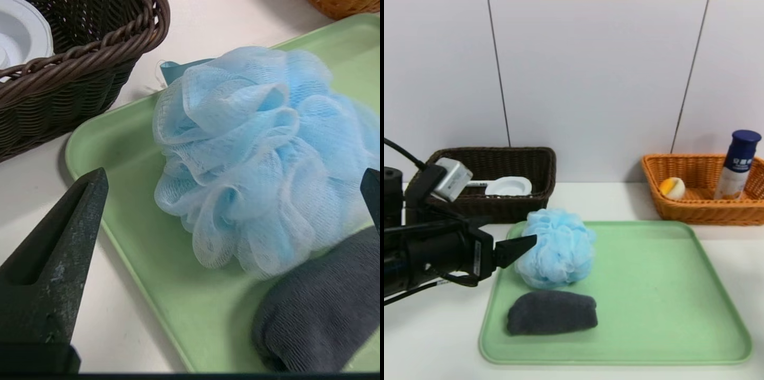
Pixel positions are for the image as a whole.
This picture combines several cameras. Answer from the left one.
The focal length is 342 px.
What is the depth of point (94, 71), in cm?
18.3
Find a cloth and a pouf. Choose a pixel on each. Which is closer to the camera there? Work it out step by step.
Cloth: at (323, 311), depth ~ 19.1 cm
Pouf: at (259, 153), depth ~ 16.0 cm
Compare the depths: 16.0 < 19.1
Answer: pouf
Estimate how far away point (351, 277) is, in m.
0.20
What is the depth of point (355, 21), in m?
0.38
